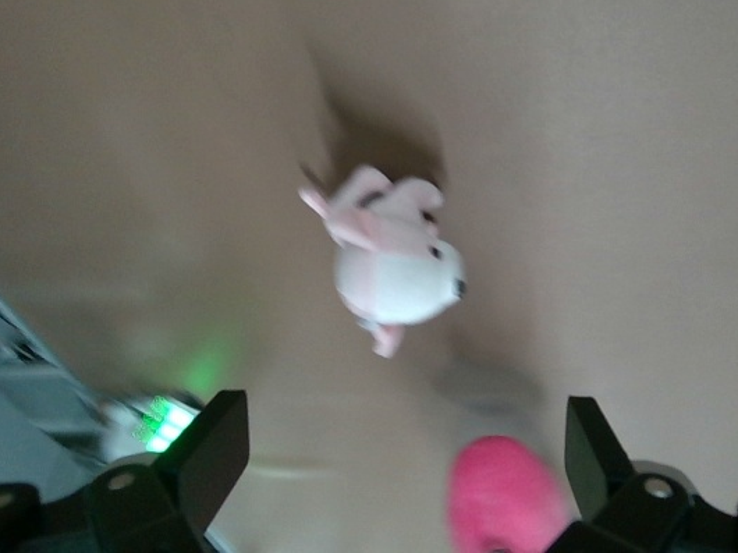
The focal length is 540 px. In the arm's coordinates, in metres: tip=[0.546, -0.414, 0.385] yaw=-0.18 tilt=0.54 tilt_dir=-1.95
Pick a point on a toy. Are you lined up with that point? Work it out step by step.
Toy: pixel (398, 275)
Where the gripper would land: (477, 49)
Error right in the picture ≈ -0.068 m
Error up in the picture ≈ -0.196 m
Picture right, in the arm's axes = (cos(yaw), sin(yaw)) = (cos(-0.18), sin(-0.18)) = (0.984, -0.179)
Picture up, in the arm's axes = (-sin(yaw), cos(yaw)) = (0.179, 0.984)
Move = error right × picture right + error up × picture up = -0.068 × (0.984, -0.179) + (-0.196) × (0.179, 0.984) = (-0.102, -0.181) m
New position = tip + move = (0.546, -0.414) + (-0.102, -0.181) = (0.444, -0.595) m
Length of the move = √((-0.102)² + (-0.181)²) = 0.208 m
Lined up (within 0.02 m)? 0.208 ≥ 0.02, so no
